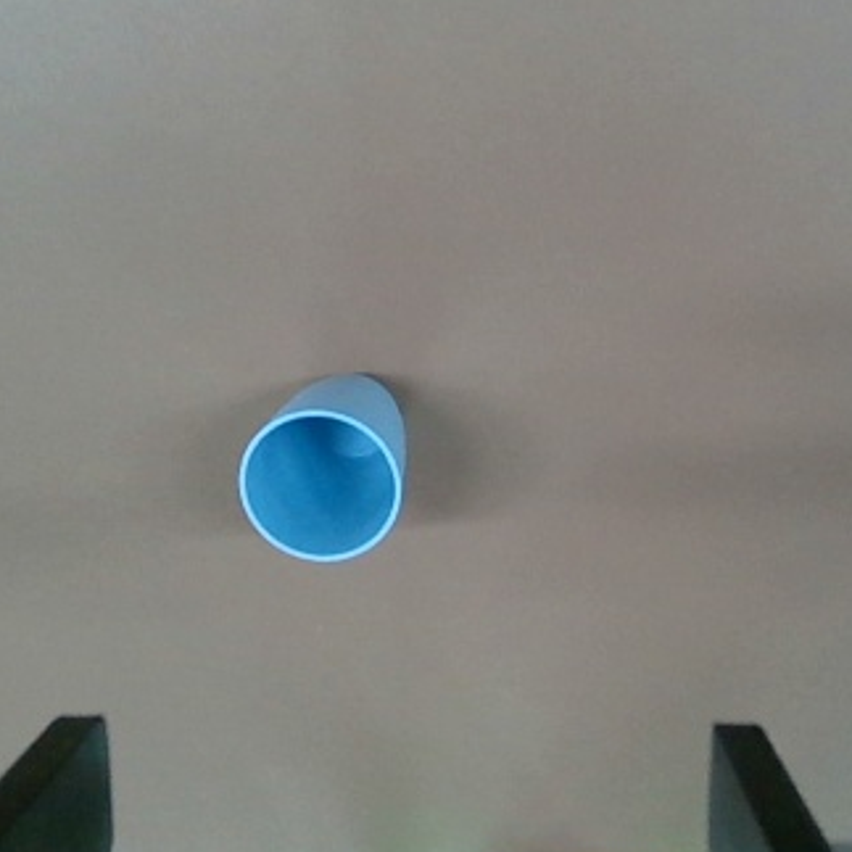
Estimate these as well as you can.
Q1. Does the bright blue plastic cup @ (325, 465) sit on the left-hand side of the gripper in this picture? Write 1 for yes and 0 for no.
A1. 1

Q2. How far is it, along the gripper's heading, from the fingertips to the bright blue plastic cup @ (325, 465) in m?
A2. 0.412 m

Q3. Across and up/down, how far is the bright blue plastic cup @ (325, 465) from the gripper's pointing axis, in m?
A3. left 0.076 m, down 0.039 m

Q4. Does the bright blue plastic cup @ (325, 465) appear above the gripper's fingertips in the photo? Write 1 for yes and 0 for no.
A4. 1

